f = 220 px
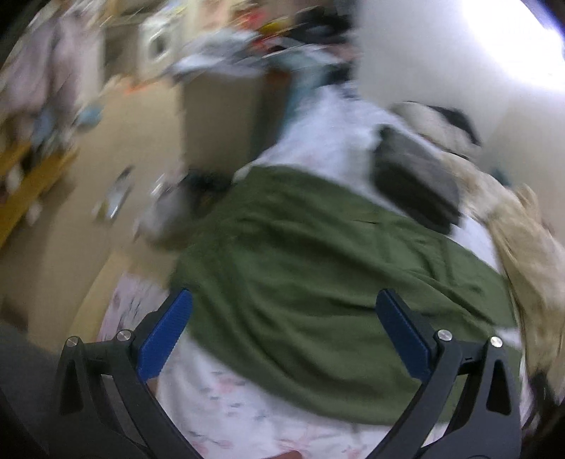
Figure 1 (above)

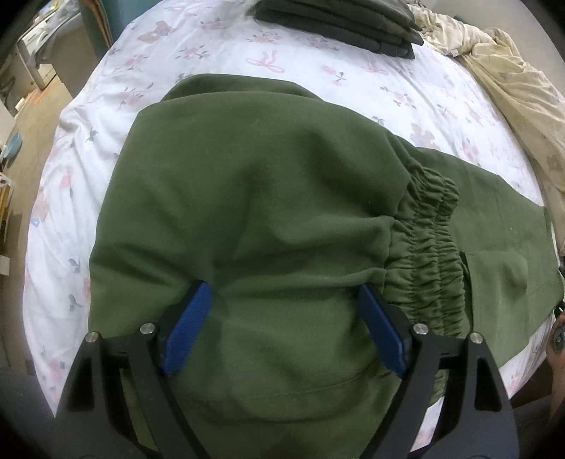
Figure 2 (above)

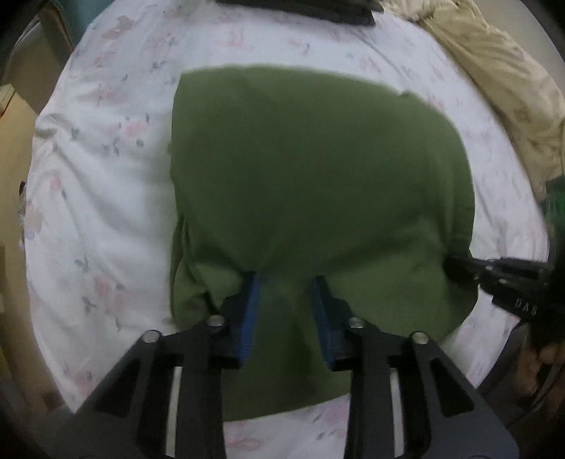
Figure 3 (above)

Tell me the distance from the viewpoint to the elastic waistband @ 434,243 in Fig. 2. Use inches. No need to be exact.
Roughly 5 inches from the viewpoint.
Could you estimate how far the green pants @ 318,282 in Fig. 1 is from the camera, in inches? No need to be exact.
Roughly 11 inches from the viewpoint.
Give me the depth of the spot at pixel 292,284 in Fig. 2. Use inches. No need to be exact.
It's roughly 4 inches from the lens.
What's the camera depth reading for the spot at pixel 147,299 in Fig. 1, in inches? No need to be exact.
It's about 19 inches away.
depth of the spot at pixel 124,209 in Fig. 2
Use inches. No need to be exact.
I'd say 4 inches.
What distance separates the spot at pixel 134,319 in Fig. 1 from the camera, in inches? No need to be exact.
17 inches or so.
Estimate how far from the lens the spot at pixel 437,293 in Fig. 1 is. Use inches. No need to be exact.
Looks like 12 inches.
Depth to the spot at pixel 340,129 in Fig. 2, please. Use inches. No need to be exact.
Looks like 4 inches.
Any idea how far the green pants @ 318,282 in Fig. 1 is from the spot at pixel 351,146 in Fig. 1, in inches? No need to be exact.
Roughly 19 inches in a straight line.
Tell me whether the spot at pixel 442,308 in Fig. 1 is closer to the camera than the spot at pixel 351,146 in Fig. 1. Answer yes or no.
yes
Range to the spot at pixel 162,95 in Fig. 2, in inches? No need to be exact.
6 inches or so.
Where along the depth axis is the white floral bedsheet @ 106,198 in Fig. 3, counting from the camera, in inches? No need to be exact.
Roughly 4 inches.
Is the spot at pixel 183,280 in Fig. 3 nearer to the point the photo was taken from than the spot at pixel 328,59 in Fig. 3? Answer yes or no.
yes
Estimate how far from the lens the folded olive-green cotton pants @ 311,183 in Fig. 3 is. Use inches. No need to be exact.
4 inches from the camera.
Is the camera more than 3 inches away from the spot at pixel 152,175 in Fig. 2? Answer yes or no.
yes
